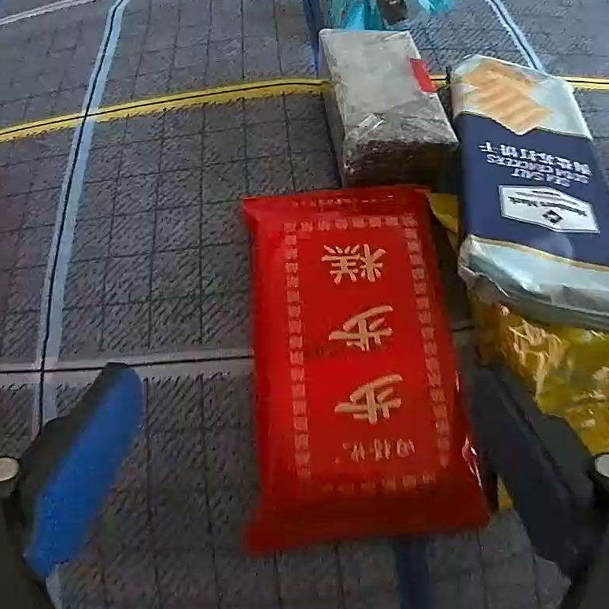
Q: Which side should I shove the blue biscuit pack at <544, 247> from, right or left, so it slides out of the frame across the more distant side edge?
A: right
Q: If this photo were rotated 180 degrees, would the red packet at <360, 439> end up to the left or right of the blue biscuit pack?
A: right
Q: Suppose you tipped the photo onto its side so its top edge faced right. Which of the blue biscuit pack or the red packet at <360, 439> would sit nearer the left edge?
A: the red packet
